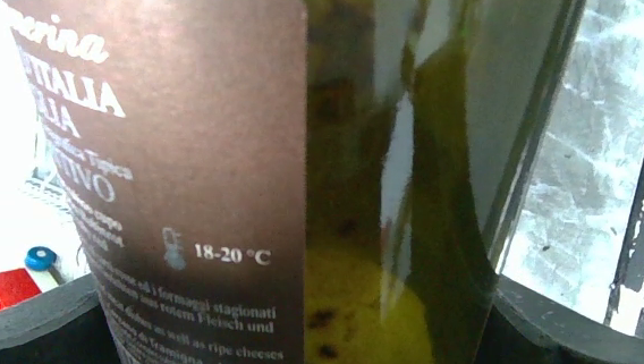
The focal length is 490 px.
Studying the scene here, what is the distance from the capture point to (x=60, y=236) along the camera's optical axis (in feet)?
1.733

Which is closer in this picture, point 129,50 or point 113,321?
point 129,50

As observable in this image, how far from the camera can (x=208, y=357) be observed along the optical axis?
0.061 m

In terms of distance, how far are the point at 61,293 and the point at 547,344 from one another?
0.087 metres

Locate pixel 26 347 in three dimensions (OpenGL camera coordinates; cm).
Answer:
(-4.0, -2.2, -6.6)

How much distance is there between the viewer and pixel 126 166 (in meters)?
0.050

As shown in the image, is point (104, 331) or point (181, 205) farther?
point (104, 331)

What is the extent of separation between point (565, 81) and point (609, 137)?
3.6 cm

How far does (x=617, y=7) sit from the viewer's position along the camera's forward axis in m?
0.230

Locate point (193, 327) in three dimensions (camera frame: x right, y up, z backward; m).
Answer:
(-0.015, -0.017, -0.059)

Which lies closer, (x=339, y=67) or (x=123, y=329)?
(x=339, y=67)

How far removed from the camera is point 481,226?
6.2cm

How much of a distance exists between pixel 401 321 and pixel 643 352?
38 mm

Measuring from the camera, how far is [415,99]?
0.156 ft

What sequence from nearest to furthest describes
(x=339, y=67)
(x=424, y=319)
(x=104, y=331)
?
(x=339, y=67)
(x=424, y=319)
(x=104, y=331)

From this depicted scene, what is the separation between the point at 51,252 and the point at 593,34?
550 mm

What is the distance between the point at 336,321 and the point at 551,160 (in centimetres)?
22.8

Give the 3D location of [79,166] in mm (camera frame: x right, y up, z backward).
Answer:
(-27, 2, -55)

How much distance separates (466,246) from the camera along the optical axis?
2.44 inches

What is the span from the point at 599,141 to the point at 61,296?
0.788ft

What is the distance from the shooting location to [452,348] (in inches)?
2.88

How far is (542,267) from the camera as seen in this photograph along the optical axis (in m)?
0.257

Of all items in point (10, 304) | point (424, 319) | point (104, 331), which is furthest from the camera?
point (10, 304)
